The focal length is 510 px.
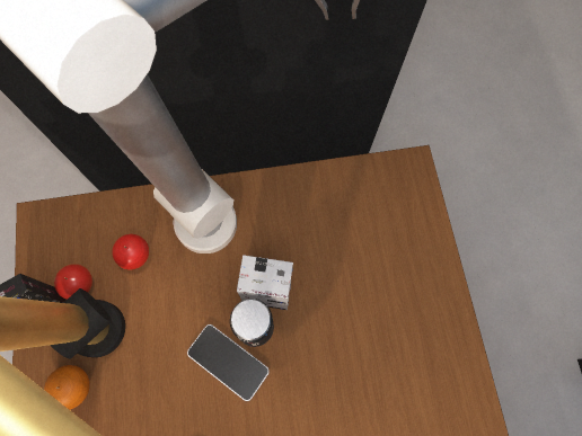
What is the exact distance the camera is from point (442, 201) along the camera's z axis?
1126 millimetres

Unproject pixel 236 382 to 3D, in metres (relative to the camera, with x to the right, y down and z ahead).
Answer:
(-0.108, 0.322, 0.997)

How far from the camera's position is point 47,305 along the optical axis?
0.713 meters

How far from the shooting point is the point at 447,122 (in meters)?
1.871

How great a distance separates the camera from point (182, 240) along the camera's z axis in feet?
3.459

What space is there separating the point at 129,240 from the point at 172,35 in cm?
43.9

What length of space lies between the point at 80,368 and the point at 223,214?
408mm

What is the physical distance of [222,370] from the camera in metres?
1.004

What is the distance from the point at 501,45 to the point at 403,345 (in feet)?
4.744

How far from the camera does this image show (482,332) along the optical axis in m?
1.647

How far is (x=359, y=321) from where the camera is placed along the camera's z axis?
3.428ft

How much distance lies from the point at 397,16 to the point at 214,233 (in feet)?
2.038

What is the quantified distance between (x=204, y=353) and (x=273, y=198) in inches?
14.06

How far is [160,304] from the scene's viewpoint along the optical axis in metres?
1.048

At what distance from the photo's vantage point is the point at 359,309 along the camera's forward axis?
1.052 meters

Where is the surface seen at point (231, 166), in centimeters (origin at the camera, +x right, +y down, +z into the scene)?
(-20.5, -17.9, 173.1)

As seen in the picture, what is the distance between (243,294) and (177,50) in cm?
56.0

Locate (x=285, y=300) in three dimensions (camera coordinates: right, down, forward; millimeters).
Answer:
(-10, 148, 917)
